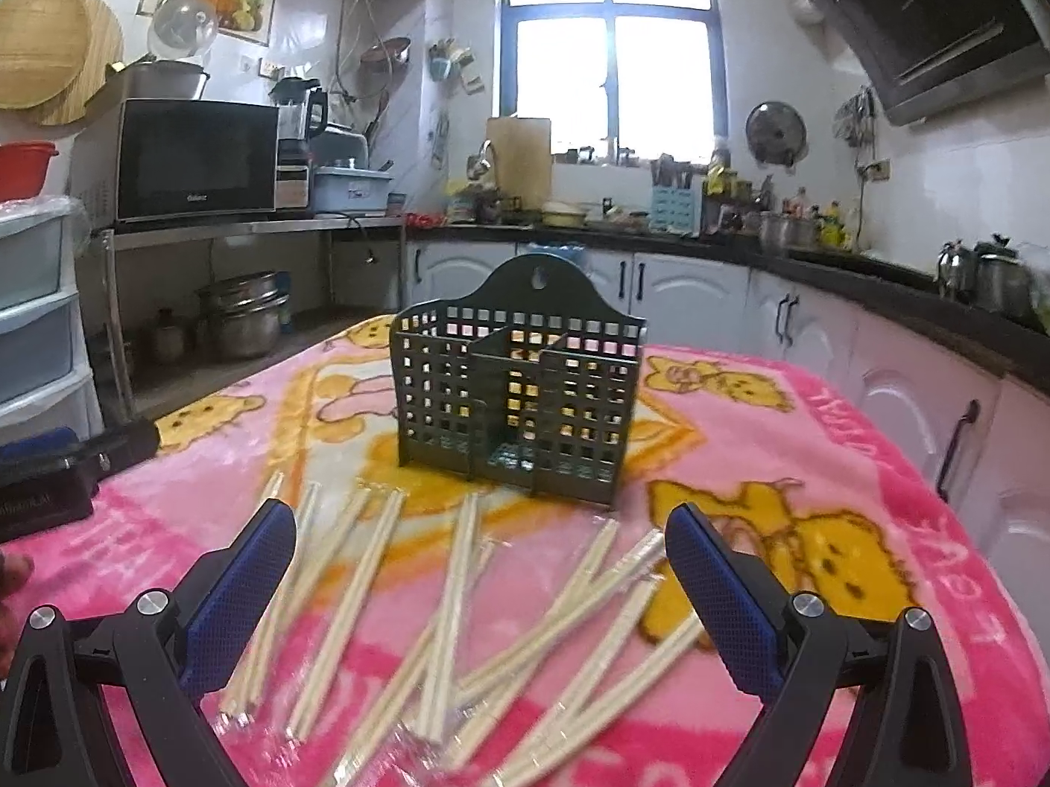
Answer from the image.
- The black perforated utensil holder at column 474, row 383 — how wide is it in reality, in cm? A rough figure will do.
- 17 centimeters
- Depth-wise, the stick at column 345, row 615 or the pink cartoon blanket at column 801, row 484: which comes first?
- The stick
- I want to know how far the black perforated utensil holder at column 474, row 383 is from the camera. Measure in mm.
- 324 millimeters
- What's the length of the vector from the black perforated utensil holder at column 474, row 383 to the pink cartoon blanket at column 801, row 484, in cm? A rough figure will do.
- 29 centimeters
